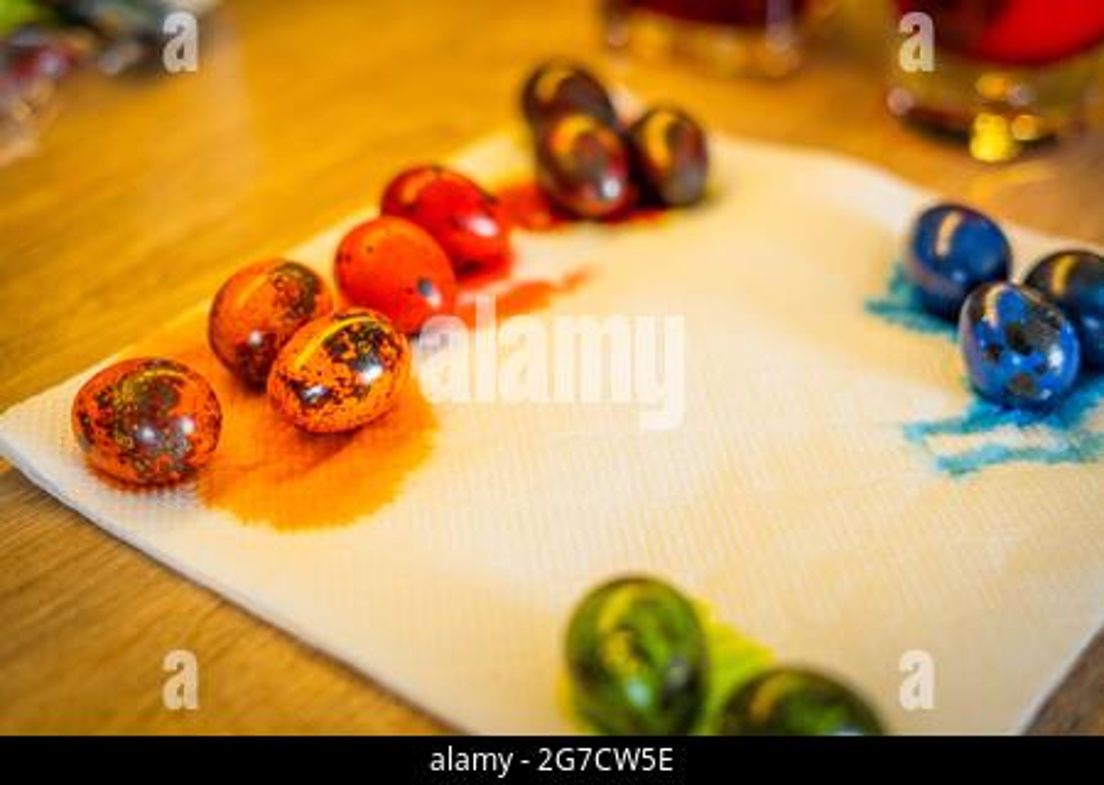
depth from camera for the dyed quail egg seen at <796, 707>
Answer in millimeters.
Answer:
360 mm
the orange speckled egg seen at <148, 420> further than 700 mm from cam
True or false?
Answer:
false
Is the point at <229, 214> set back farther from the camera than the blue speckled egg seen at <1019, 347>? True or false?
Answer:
true
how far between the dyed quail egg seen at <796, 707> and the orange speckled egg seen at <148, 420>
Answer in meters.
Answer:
0.154 m
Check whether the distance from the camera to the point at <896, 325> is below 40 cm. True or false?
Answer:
false
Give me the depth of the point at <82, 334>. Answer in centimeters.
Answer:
48.6 cm
